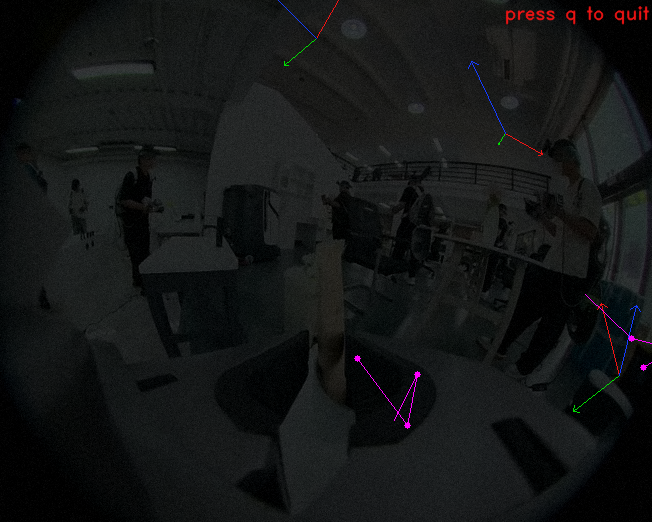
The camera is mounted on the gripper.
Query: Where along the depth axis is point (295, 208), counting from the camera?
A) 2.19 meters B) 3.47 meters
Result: B)
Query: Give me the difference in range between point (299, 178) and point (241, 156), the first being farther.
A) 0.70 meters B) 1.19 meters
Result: B)
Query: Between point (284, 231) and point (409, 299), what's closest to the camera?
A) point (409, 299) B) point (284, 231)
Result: A)
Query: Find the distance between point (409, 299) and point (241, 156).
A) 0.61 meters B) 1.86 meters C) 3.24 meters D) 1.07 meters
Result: C)
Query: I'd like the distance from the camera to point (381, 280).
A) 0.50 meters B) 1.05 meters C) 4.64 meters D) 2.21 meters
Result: D)
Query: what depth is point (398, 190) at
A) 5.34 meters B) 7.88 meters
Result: A)
